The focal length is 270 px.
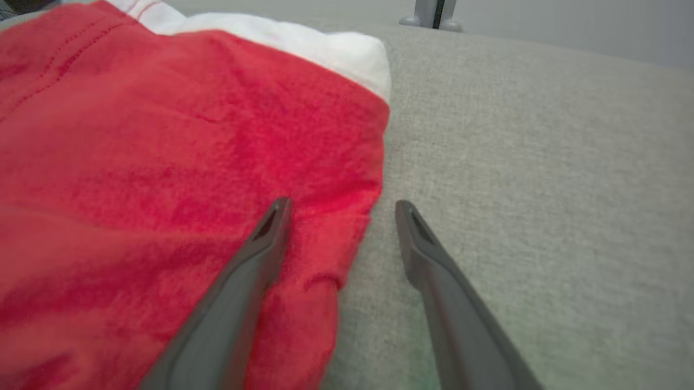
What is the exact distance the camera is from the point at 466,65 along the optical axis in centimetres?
17.6

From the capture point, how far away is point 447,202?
11.3 cm

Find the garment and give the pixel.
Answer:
(163, 163)

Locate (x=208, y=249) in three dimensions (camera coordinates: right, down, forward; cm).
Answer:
(-4.7, 2.0, 9.0)

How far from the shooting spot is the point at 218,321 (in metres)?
0.060

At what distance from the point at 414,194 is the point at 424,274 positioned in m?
0.044

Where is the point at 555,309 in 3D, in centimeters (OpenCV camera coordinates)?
(7.2, 4.1, 8.9)

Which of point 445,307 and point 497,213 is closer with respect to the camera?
point 445,307

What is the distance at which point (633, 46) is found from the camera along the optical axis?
37.4 centimetres

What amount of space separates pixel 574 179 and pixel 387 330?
0.108 meters

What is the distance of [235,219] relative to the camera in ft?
0.323

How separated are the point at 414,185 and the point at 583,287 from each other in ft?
0.233

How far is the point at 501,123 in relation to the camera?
0.140 m

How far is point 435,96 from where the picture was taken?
0.505ft

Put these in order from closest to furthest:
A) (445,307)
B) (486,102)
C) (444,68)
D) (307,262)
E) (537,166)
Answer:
(445,307)
(307,262)
(537,166)
(486,102)
(444,68)

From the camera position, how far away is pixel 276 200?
0.099m

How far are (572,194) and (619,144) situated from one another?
0.165 ft

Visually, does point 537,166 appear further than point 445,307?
Yes
